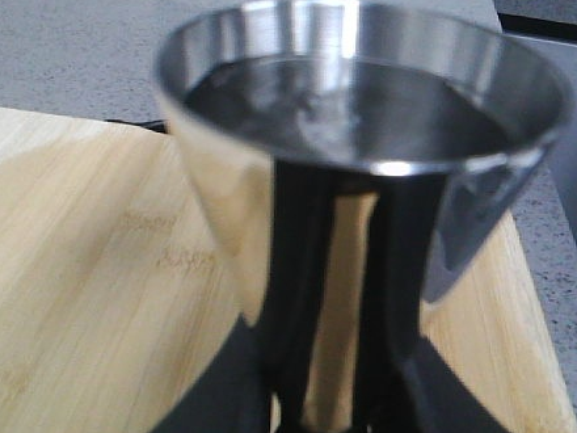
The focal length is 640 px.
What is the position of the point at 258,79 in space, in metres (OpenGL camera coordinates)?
(-0.005, 0.022, -0.102)

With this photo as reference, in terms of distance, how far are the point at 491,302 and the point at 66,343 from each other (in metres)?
0.144

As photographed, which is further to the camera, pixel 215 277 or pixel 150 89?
pixel 150 89

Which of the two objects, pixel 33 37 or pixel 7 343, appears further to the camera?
pixel 33 37

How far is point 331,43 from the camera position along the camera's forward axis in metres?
0.119

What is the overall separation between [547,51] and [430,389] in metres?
0.718

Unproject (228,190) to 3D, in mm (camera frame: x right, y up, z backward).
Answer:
(-7, 3, -74)

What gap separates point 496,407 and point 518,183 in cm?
14.0

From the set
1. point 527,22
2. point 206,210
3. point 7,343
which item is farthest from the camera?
point 527,22

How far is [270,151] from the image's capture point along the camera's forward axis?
0.064 m

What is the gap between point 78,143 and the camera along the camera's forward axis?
0.968ft

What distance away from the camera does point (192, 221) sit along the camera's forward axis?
0.258 metres

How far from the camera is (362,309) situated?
0.077 metres

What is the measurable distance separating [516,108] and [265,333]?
0.174 ft

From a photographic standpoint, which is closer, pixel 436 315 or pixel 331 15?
pixel 331 15

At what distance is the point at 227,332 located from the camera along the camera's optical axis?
0.213 m

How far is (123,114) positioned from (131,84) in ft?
0.122

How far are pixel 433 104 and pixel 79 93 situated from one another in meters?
0.302

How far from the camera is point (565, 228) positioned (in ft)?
1.014

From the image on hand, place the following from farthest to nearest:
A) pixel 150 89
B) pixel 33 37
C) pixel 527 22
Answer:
pixel 527 22, pixel 33 37, pixel 150 89

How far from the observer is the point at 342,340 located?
0.080 metres

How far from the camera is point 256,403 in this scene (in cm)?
8.2

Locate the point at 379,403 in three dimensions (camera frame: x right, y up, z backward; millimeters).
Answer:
(12, -24, -86)
